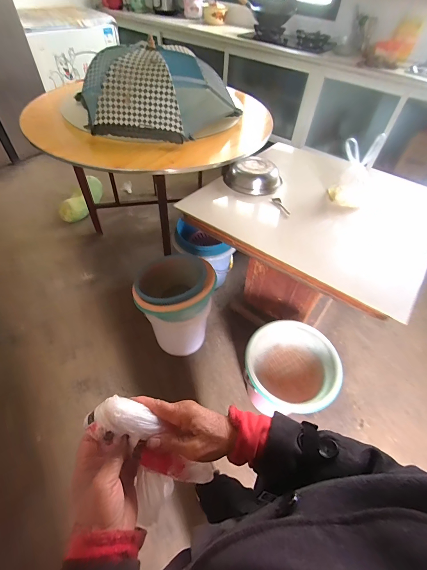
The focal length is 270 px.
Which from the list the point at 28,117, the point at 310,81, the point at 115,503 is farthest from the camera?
the point at 310,81

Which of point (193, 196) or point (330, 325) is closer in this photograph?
point (193, 196)

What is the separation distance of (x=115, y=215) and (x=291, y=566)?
2067mm

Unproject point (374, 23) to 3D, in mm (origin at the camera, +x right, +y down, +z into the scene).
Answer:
(1157, -1882, 1950)

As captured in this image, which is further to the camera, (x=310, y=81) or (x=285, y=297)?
(x=310, y=81)

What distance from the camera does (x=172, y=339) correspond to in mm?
1196

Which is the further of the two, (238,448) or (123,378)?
(123,378)

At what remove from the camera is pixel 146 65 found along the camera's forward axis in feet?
3.409

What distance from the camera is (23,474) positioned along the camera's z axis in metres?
1.020

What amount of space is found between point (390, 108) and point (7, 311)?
8.933 feet

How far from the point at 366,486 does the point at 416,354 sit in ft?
5.362

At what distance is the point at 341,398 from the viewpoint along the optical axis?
125.4 cm

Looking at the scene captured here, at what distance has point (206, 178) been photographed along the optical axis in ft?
5.633

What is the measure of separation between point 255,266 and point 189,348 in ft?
1.610

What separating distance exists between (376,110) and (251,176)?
1593 mm

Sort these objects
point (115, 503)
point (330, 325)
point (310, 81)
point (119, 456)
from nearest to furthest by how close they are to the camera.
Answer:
1. point (115, 503)
2. point (119, 456)
3. point (330, 325)
4. point (310, 81)

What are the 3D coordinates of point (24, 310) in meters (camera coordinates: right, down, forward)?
(-1.009, 0.135, 1.448)

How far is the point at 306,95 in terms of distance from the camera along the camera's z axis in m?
2.241

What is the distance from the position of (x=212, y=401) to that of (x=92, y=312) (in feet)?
2.623

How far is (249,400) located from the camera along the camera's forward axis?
1227 millimetres

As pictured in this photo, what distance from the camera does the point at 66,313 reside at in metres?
1.465

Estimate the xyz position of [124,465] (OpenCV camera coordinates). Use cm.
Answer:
(-10.0, 20.3, 30.4)

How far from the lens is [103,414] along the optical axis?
0.972 feet
